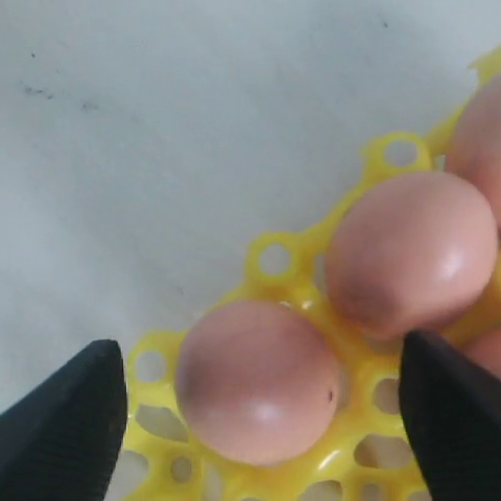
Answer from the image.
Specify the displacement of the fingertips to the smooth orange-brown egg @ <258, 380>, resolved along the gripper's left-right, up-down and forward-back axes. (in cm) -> 0.1 centimeters left / 0.3 centimeters down / 0.2 centimeters forward
